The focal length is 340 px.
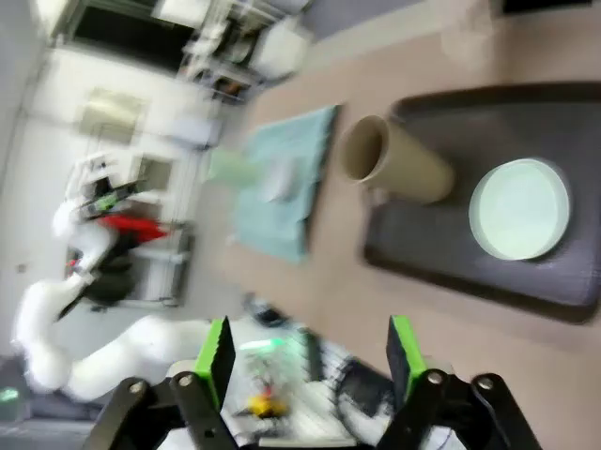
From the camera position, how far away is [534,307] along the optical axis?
1.067 feet

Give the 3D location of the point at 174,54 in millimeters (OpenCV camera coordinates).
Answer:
(-1761, -2403, 3948)

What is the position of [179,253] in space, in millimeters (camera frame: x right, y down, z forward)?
(-1637, 278, 4274)

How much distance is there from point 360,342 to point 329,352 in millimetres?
290

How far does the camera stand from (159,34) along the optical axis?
3.767 m

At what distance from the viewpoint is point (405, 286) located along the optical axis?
50.8cm

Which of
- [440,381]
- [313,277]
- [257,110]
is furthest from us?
[257,110]

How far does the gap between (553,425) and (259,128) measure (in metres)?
0.982

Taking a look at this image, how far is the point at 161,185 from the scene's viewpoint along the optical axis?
4.193 m

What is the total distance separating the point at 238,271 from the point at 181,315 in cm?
348.9

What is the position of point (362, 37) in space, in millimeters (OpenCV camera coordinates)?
(389, -1320, 2034)

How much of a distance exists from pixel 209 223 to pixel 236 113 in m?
1.296

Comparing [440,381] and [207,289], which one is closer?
[440,381]

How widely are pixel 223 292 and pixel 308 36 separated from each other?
96.14 inches

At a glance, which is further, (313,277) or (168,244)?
(168,244)

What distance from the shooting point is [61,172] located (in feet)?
11.218

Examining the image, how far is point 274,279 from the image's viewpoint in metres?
0.808

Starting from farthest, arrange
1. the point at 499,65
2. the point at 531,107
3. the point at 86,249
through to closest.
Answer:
the point at 86,249, the point at 499,65, the point at 531,107

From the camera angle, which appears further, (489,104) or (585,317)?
(489,104)

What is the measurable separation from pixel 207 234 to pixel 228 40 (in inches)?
83.13

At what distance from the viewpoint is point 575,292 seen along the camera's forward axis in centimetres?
29.8

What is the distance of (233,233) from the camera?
103.0 centimetres

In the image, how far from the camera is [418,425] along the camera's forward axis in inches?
3.05
